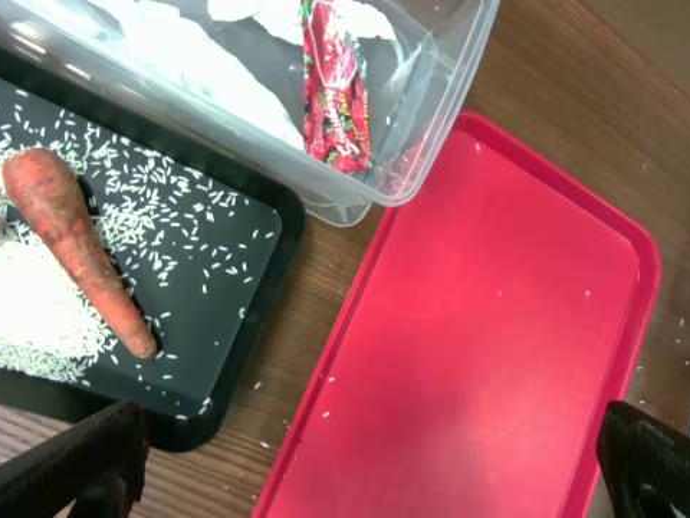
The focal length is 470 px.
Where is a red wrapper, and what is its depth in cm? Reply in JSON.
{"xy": [332, 94], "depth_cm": 35.3}
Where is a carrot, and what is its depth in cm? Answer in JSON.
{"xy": [79, 252], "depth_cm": 28.5}
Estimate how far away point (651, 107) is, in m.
0.503
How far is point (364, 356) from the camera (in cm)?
37.6
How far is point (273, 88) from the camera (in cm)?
35.1
